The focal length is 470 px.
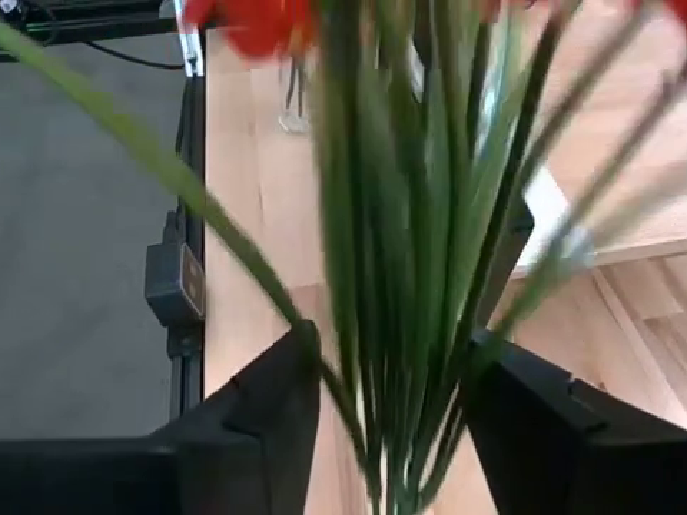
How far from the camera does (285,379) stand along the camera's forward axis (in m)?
0.07

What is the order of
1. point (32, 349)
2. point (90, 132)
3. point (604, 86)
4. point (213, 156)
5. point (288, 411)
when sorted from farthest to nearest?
point (90, 132)
point (32, 349)
point (213, 156)
point (604, 86)
point (288, 411)

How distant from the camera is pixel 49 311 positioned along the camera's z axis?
1.28 meters

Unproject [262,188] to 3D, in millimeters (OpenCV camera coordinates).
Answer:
(-75, -65, 435)

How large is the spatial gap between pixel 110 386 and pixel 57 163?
0.92m

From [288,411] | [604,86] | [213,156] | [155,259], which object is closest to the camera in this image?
[288,411]

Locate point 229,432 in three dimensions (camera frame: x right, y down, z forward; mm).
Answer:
(-14, 22, 58)

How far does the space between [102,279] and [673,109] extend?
1.40 meters

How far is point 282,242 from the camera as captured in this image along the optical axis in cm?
39.6

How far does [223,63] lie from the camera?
561mm

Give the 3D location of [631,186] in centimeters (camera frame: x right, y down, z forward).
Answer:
(14.5, -3.6, 23.0)

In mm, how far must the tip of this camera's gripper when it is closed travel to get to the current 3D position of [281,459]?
48

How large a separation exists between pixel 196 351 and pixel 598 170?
11.07 inches

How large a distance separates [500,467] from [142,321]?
1.31 meters

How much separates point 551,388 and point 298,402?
1.59 inches

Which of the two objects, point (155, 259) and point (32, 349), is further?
point (32, 349)

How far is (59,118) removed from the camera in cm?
179.3

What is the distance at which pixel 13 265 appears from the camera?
4.524 feet

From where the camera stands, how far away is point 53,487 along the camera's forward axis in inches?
1.42

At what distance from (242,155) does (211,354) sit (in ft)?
0.70

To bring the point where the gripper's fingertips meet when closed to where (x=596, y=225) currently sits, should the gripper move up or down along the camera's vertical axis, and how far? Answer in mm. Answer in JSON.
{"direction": "up", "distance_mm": 34}

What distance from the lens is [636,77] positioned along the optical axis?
11.14 inches

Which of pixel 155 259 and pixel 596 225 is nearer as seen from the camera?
pixel 596 225

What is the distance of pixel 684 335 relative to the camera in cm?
33.6

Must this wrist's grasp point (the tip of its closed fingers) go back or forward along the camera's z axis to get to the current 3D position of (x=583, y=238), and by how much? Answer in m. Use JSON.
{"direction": "forward", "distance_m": 0.103}

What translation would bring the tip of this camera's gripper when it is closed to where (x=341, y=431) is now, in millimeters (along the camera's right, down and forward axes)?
(-14, 98, 200)

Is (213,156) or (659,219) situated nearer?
(659,219)
